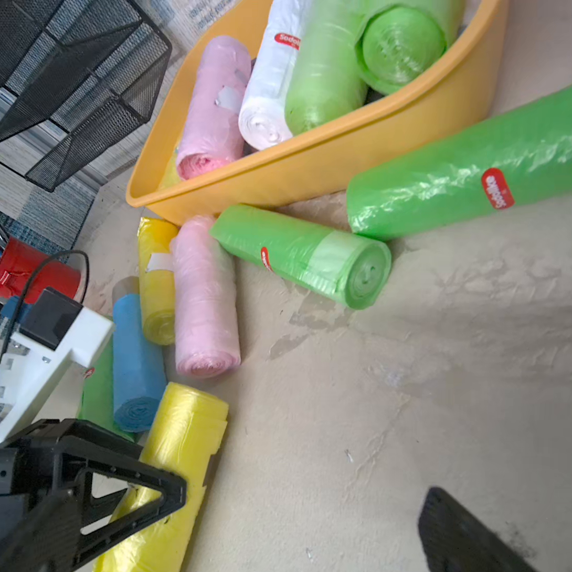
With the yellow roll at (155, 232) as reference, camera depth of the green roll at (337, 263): closer.
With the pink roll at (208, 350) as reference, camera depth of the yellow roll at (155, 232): farther.
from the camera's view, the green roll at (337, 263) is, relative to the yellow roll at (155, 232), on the right.
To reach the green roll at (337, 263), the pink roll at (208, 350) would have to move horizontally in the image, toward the right.
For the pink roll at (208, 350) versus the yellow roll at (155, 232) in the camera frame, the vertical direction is down.
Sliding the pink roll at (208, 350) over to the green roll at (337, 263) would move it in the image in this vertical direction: up.
